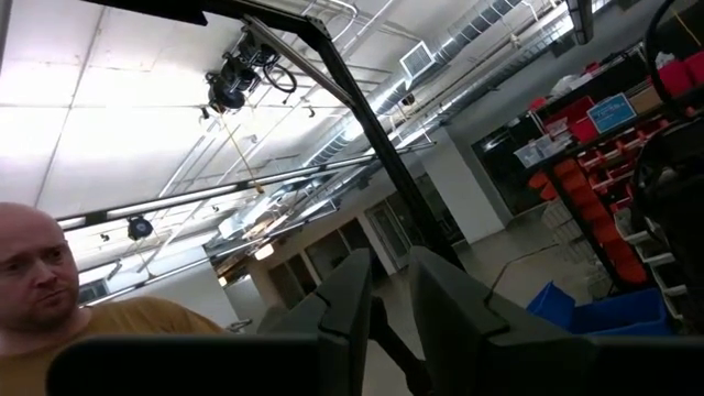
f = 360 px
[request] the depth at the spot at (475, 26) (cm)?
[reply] 377.6
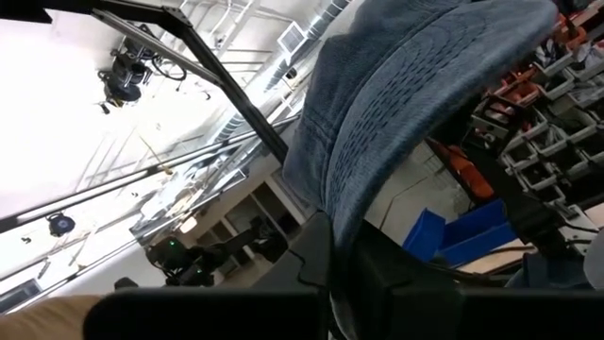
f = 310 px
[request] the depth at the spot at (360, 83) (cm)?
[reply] 10.1
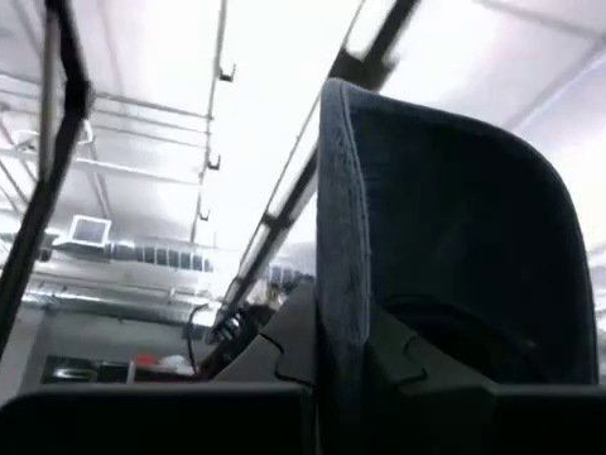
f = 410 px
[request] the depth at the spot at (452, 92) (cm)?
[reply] 260.1
